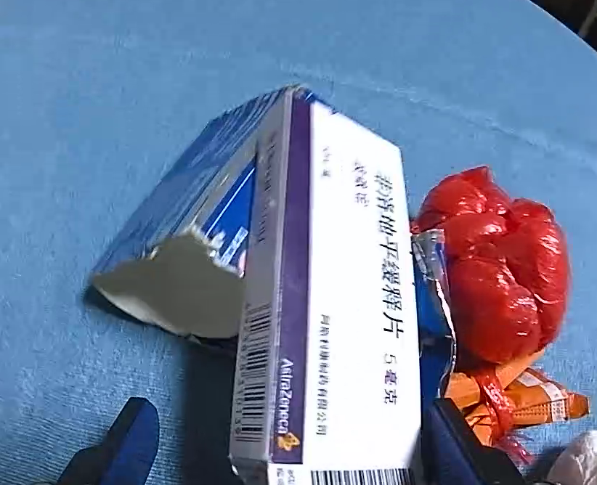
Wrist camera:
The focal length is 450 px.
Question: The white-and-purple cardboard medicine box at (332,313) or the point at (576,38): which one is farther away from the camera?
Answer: point at (576,38)

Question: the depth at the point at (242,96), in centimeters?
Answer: 20.3

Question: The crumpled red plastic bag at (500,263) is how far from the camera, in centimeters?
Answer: 11.2

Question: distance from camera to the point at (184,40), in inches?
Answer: 8.9

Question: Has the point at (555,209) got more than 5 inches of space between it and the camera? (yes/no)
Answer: Yes

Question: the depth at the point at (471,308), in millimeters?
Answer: 108

